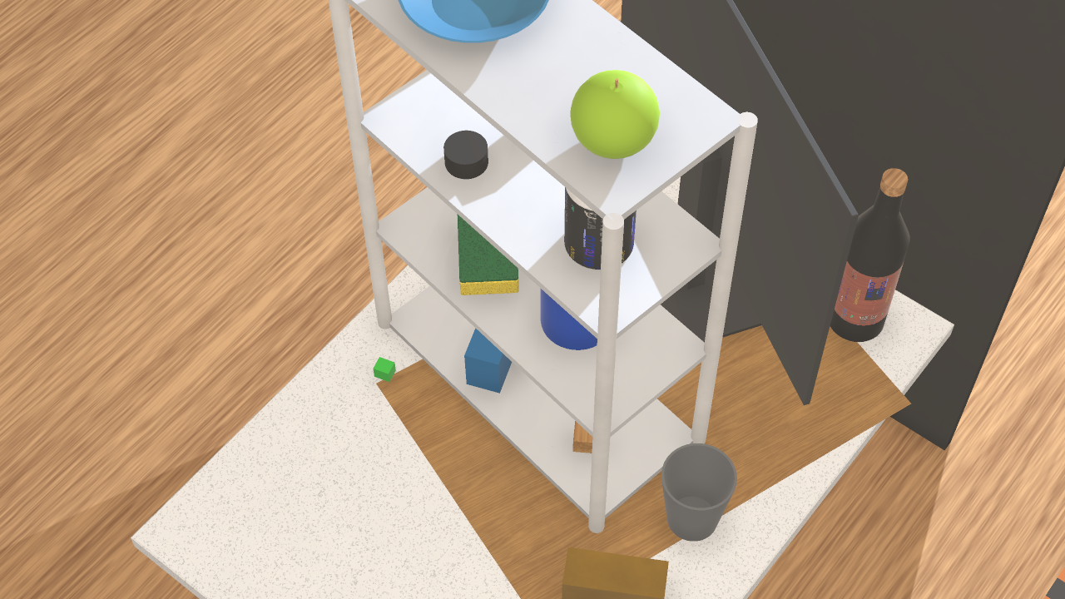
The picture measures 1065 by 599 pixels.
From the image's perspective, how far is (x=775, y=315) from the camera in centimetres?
198.8

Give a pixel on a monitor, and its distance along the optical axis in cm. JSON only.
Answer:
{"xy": [780, 195], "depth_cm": 185.2}

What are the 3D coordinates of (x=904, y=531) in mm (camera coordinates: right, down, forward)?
(612, 381, 2716)

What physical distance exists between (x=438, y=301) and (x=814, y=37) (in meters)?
0.642

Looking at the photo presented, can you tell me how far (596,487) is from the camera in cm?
193.7

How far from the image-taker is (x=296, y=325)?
9.681 feet

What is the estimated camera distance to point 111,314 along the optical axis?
2.968 meters

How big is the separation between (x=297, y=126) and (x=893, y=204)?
1.536 metres

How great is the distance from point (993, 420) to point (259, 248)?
1346 millimetres

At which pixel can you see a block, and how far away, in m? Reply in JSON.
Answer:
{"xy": [384, 369], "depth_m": 2.145}

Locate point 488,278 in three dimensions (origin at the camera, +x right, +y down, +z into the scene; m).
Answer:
(-0.051, -0.025, 1.947)

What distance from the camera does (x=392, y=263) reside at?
302.6 cm

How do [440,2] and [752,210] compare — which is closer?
[440,2]

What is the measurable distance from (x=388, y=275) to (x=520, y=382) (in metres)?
0.912

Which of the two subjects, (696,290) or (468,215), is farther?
(696,290)

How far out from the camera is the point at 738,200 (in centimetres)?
167.7

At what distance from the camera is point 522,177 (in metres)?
1.812

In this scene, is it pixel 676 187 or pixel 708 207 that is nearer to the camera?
pixel 708 207

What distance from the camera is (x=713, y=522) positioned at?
198.5 cm
